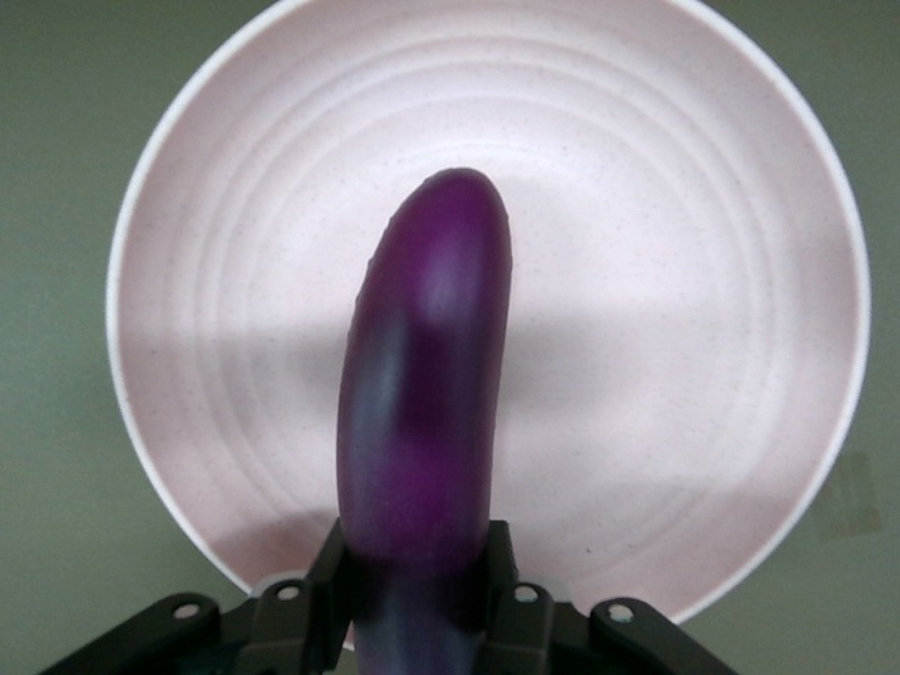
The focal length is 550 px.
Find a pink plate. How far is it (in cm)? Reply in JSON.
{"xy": [661, 283], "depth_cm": 17.7}
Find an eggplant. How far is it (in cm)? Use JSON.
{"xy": [423, 409], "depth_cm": 11.9}
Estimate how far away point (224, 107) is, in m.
0.153
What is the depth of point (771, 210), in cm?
15.9
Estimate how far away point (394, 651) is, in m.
0.128
